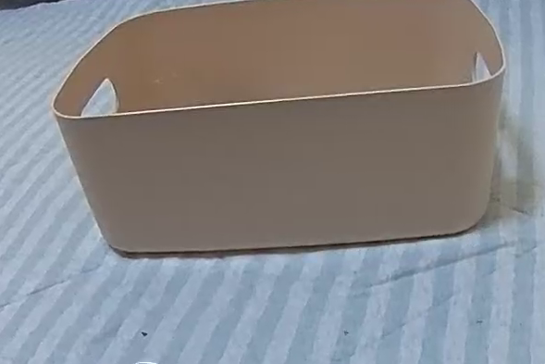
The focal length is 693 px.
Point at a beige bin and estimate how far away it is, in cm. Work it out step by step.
Pixel: (279, 142)
Edges: (63, 137), (500, 106)
Size in pixels = sqrt((500 - 63)**2 + (137 - 106)**2) = 438 px
Real size ~ 27.0 cm
Distance = focal length * real size / size in pixels = 693 * 27.0 / 438 = 42.7 cm
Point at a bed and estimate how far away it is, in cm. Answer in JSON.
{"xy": [363, 327], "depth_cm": 39.7}
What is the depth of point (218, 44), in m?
0.569
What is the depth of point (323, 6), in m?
0.554
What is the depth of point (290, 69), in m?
0.583
